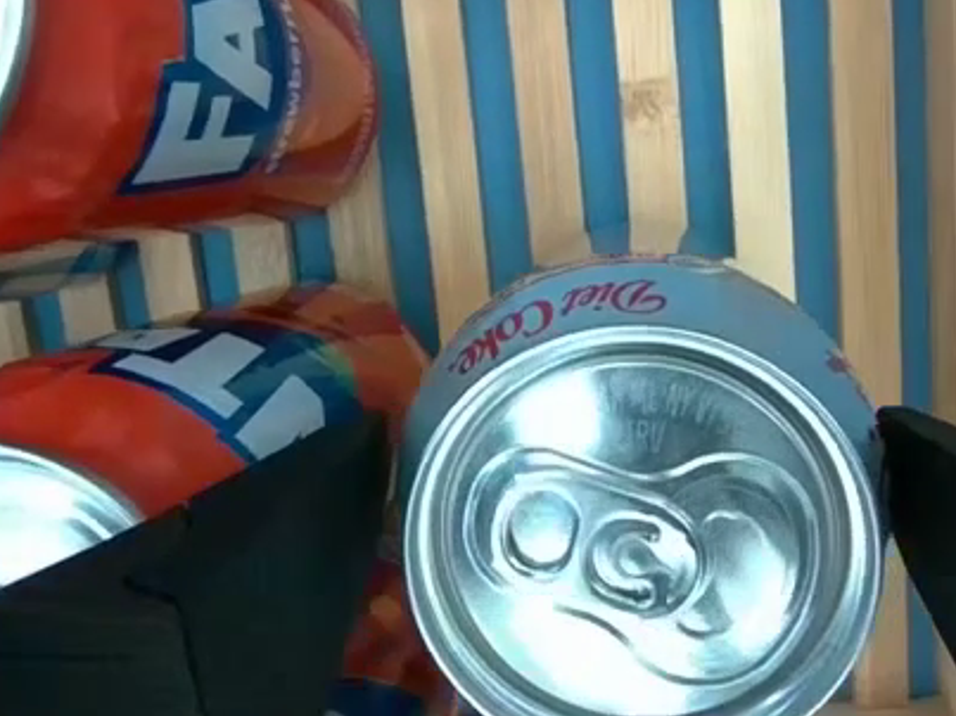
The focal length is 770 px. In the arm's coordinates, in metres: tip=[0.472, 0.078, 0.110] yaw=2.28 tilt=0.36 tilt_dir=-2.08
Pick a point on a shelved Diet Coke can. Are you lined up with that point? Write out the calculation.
Shelved Diet Coke can: pixel (641, 520)
Spot straight below the gripper: (630, 441)
Gap right in the picture ≈ 0.002 m
Gap up in the picture ≈ -0.006 m
Picture right, in the arm's axes = (cos(yaw), sin(yaw)) = (cos(2.28), sin(2.28)) = (-0.651, 0.759)
Picture up, in the arm's axes = (-sin(yaw), cos(yaw)) = (-0.759, -0.651)
Move = gap right × picture right + gap up × picture up = 0.002 × (-0.651, 0.759) + (-0.006) × (-0.759, -0.651) = (0.003, 0.005) m
Target = tip + move = (0.472, 0.078) + (0.003, 0.005) = (0.475, 0.083) m
Length of the move = √(0.003² + 0.005²) = 0.006 m
Lined up (within 0.02 m)? 0.006 < 0.02, so yes
